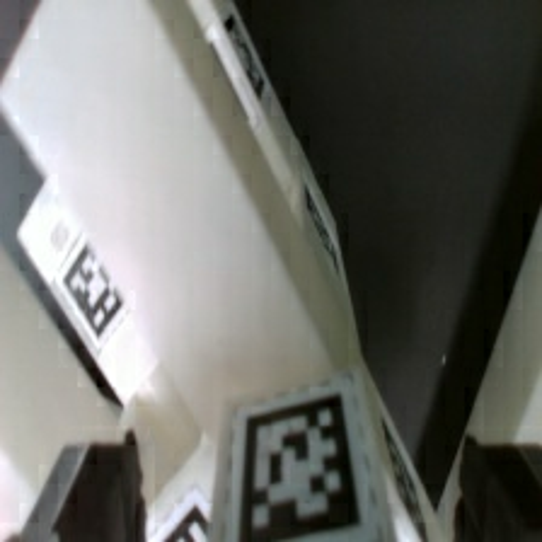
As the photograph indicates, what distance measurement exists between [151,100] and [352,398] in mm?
51

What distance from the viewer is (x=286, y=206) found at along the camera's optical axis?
0.10 meters

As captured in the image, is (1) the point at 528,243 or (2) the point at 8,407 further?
(1) the point at 528,243

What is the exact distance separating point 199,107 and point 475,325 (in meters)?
0.17

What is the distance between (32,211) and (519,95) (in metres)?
0.21

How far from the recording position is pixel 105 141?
0.07 metres

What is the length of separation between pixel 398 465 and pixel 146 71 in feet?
0.28

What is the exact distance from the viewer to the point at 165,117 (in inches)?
2.92

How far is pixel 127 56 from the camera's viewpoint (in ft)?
0.24

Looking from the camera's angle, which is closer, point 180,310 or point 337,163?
point 180,310

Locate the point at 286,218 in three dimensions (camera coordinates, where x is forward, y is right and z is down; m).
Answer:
(0.099, 0.003, -0.007)

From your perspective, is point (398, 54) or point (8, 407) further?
point (398, 54)

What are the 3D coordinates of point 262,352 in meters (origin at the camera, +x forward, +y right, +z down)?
(0.084, -0.003, 0.011)

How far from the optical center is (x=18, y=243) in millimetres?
186

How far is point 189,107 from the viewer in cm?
7.4

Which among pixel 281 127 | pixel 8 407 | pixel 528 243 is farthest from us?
pixel 528 243

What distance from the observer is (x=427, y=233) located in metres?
0.18

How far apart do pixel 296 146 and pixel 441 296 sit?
84mm

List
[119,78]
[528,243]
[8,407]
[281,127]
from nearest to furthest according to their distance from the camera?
[119,78] → [8,407] → [281,127] → [528,243]

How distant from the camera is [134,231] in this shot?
79 mm

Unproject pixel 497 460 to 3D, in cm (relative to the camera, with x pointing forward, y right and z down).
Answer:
(7.2, 4.2, 2.1)

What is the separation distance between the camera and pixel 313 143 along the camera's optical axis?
6.87 inches
